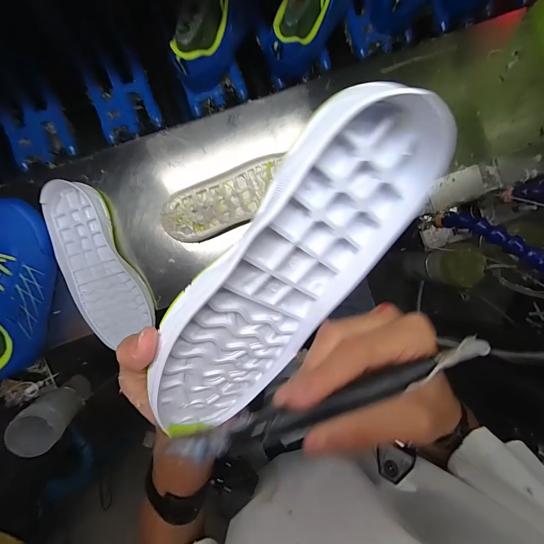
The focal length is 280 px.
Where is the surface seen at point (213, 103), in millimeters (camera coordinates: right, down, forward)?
(-92, -268, 437)

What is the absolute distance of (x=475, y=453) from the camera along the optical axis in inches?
10.79

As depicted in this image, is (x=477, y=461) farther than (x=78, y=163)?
No

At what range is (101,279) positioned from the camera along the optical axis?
41.4 cm

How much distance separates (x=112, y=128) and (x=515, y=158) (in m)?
0.623

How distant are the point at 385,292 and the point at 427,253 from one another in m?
0.575

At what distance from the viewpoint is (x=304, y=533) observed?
0.254 m

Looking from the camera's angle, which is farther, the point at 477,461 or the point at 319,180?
the point at 477,461

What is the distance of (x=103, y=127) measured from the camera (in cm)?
43.9

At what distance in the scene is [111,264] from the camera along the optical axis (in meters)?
0.406

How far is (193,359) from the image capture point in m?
0.189

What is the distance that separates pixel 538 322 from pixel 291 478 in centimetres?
127.7

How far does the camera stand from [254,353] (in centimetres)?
20.7

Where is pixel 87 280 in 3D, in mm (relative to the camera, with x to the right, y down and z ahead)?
(-262, 11, 414)

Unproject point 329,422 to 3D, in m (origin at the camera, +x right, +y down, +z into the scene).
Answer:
(0.030, 0.078, 0.153)

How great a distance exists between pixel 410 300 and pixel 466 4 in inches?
35.84

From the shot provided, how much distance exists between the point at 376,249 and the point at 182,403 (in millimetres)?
165

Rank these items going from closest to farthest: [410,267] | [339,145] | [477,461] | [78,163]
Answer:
[339,145], [477,461], [78,163], [410,267]

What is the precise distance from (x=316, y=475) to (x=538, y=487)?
18.3 cm

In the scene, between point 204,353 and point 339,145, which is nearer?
point 339,145

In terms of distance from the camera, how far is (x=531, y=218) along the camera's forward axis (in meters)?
0.476

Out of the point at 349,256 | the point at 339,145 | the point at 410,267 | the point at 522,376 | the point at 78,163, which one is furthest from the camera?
the point at 522,376

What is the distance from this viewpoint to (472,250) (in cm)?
45.5
